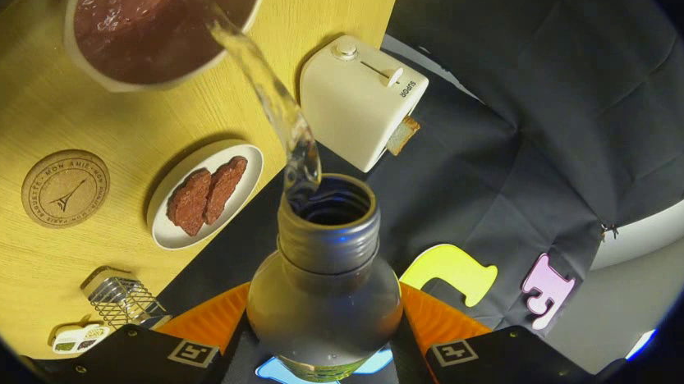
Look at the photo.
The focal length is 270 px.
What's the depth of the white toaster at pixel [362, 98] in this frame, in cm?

33 centimeters.

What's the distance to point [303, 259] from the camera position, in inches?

3 inches.

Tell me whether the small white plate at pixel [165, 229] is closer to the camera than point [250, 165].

Yes.

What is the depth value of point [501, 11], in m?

0.50 meters.

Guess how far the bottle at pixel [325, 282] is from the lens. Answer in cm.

8 centimeters.

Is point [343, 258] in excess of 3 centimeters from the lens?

Yes.

